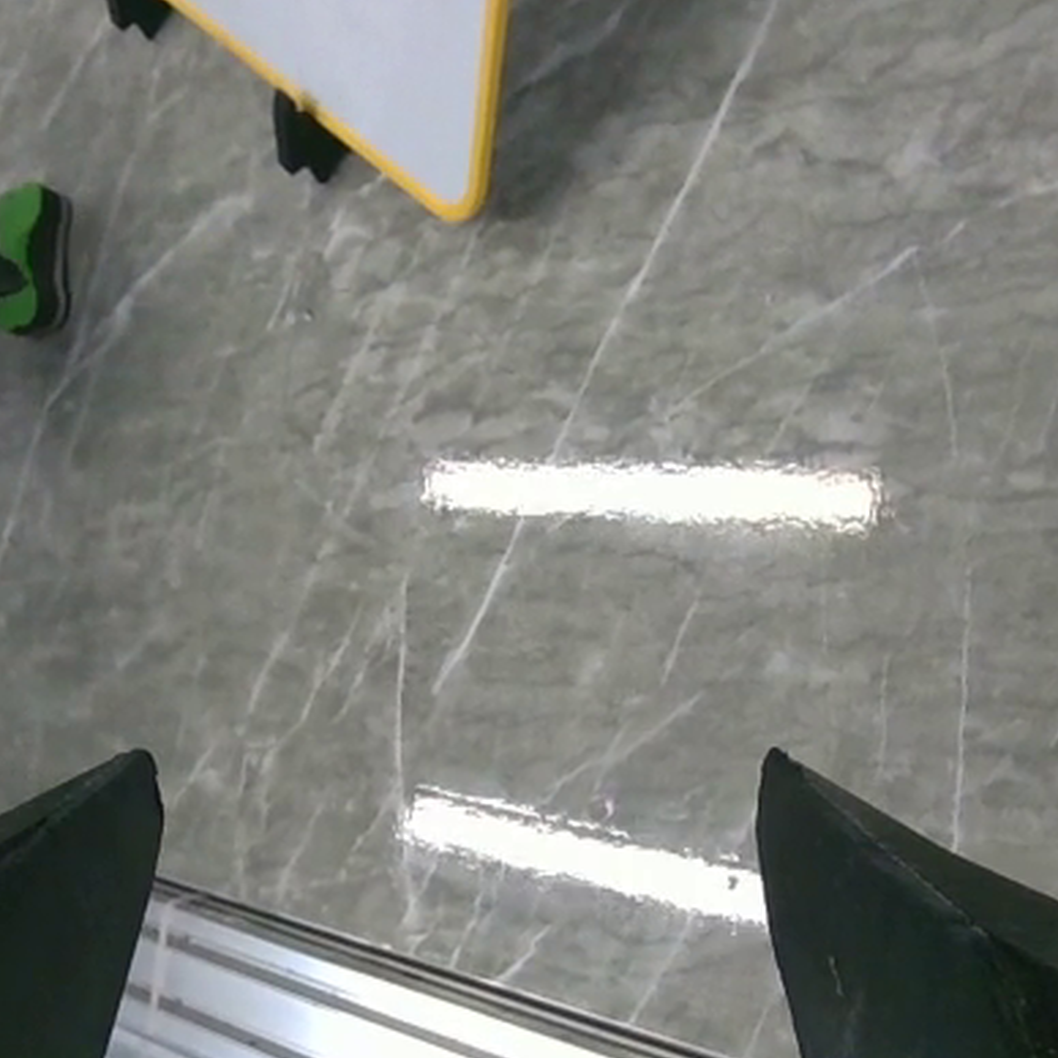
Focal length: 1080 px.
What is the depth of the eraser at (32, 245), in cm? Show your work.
Real size ≈ 7.5 cm
Edges: (30, 334), (34, 184)
Size in the image = sqrt((34 - 30)^2 + (334 - 184)^2) = 150 px
Distance = focal length * real size / size in the image = 1080 * 7.5 / 150 = 54.0 cm
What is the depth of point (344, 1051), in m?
0.43
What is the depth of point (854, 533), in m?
0.34
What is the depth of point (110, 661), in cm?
51.6
